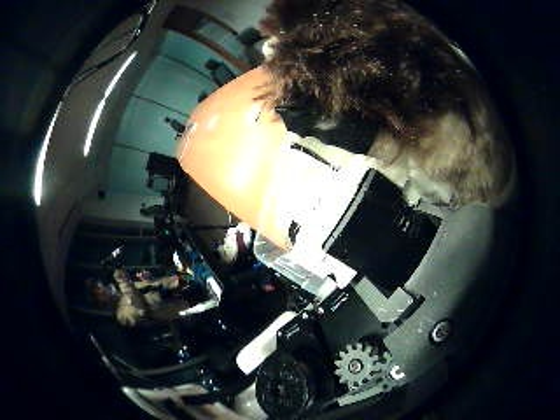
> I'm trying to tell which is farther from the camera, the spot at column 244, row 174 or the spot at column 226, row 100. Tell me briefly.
My answer is the spot at column 226, row 100.
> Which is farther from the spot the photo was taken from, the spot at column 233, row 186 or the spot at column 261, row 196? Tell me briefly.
My answer is the spot at column 233, row 186.
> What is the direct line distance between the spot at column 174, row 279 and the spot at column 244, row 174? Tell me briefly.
Close to 1074 mm.
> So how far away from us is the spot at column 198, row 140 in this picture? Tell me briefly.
About 1531 mm.
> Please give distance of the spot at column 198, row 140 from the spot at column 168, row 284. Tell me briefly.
Close to 1730 mm.
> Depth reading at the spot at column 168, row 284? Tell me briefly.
It's 768 mm away.
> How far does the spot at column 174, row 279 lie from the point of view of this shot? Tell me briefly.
About 857 mm.
